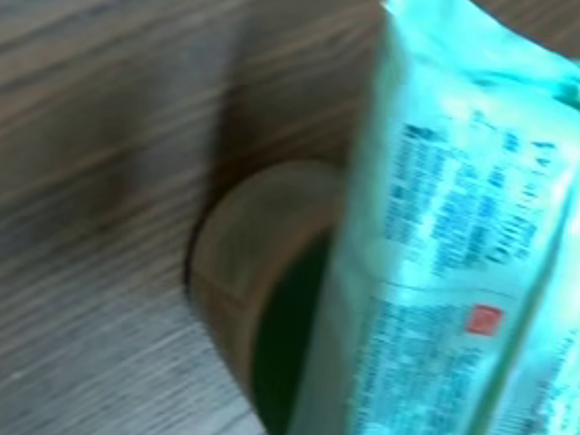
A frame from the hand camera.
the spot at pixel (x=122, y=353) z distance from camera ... 20 centimeters
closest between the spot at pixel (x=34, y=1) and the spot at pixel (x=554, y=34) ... the spot at pixel (x=34, y=1)
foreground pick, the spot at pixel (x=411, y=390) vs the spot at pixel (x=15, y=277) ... the spot at pixel (x=411, y=390)
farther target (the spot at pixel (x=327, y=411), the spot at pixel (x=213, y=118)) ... the spot at pixel (x=213, y=118)
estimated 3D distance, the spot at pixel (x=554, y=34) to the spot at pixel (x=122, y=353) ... 17 centimeters
